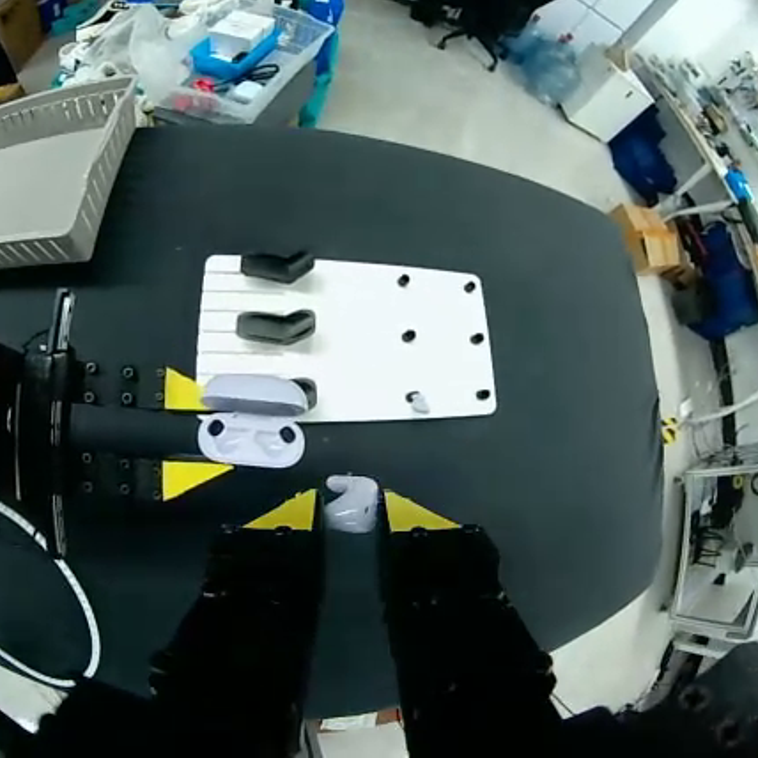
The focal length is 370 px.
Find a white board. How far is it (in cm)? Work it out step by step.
Location: (358, 358)
Opposite edges: (344, 420), (351, 263)
Apparent size = √((351 − 344)² + (420 − 263)²) = 157 px
Real size ≈ 15.8 cm
Depth = focal length × real size ÷ apparent size = 370 × 15.8 ÷ 157 = 37.2 cm
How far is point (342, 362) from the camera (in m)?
0.351
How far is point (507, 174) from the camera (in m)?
0.494
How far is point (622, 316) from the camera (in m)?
0.489
